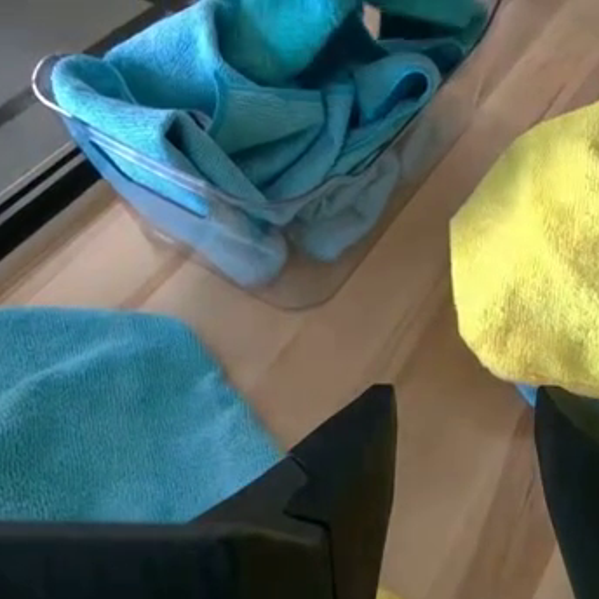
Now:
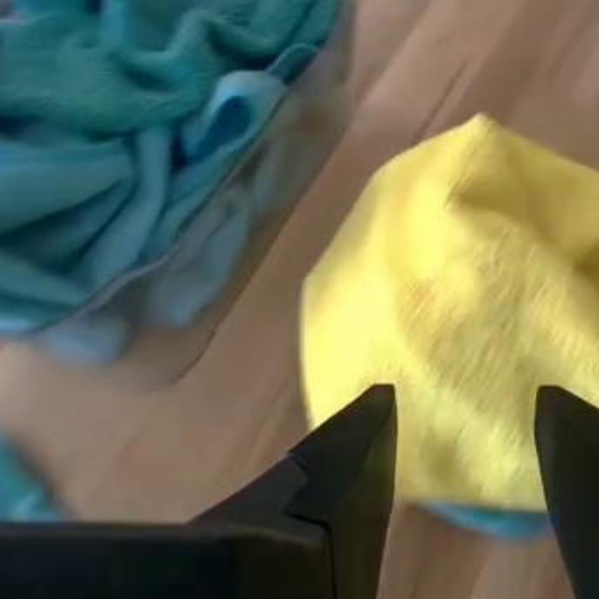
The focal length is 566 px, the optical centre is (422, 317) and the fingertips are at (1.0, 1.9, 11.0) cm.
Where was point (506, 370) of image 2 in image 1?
out of view
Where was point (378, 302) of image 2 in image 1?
[527, 223]
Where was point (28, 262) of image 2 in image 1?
[244, 175]
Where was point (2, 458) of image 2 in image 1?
[189, 340]
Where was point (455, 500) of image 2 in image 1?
[580, 387]
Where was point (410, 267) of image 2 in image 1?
[554, 197]
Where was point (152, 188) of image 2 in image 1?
[334, 138]
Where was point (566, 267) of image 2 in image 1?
out of view
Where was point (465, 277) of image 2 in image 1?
out of view
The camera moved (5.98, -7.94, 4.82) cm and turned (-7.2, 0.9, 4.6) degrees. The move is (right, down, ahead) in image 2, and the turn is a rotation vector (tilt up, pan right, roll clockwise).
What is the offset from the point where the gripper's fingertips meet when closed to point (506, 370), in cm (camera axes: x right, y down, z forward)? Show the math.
Match in image 1: out of view, so can't triangulate
Depth by eye ≈ 21.6 cm
Right of the camera = (x - centre x) × depth / focal length = (506 - 422) × 21.6 / 566 = 3.2 cm
Down from the camera = (y - centre y) × depth / focal length = (370 - 317) × 21.6 / 566 = 2.0 cm
Offset = (right, down, depth) - fingertips = (3.2, 2.0, 21.6) - (1.0, 1.9, 11.0) = (2.2, 0.1, 10.6) cm
Between the fingers? no
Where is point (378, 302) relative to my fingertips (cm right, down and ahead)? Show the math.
Match in image 1: (527, 223)
Lens distortion: small
With the camera's turn undone = (527, 223) rotated by (7.2, -0.9, -4.6) degrees = (510, 140)
Shift in y = 140 - 302 = -162 px
Pixels from centre = 140 - 317 = -177 px
Depth = (focal length × move down - pixels from centre × move ahead) / shift = (566 × (-7.94) - (-177) × 4.82) / (-162) = (-4494.04 - (-853.14)) / (-162) = -3640.9 / (-162) = 22.5 cm
Right of the camera = (x - centre x) × depth / focal length = (378 - 422) × 22.5 / 566 = -1.7 cm
Down from the camera = (y - centre y) × depth / focal length = (302 - 317) × 22.5 / 566 = -0.6 cm
Offset = (right, down, depth) - fingertips = (-1.7, -0.6, 22.5) - (1.0, 1.9, 11.0) = (-2.7, -2.5, 11.5) cm
Between the fingers? no
